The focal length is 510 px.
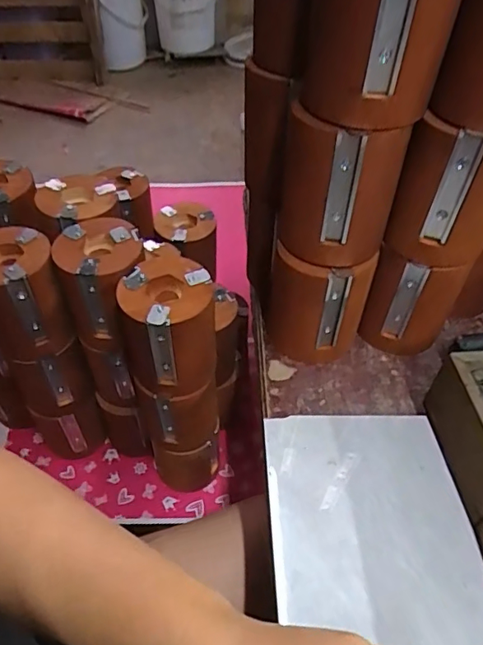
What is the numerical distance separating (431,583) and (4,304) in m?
0.392

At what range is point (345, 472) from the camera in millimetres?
368

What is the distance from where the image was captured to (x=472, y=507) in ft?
1.112

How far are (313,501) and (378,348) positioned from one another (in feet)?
0.560

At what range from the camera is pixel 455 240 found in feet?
1.247

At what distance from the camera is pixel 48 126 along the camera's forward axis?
2348mm

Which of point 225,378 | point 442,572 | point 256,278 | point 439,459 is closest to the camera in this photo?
point 442,572

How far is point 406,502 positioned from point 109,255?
31.1 cm

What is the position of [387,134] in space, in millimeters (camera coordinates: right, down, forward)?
(90, -115, 323)

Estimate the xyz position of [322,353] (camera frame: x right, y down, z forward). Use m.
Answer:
(0.070, 0.028, 0.445)

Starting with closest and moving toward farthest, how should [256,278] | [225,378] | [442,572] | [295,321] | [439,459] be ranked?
[442,572]
[439,459]
[295,321]
[256,278]
[225,378]

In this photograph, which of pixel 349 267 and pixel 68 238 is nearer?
pixel 349 267

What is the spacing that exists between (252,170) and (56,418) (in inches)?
13.50

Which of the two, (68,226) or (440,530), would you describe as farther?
(68,226)

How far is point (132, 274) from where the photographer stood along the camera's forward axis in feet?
1.393

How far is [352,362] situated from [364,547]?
0.544 feet

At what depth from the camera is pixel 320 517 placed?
346 mm

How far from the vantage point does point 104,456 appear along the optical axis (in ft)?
2.074

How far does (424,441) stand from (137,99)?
258.6 cm

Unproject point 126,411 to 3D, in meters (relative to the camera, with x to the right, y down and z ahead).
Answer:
(-0.132, 0.102, 0.571)

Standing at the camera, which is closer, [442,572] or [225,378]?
[442,572]

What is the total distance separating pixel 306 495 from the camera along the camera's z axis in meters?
0.354

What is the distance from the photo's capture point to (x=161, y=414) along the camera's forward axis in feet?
1.639
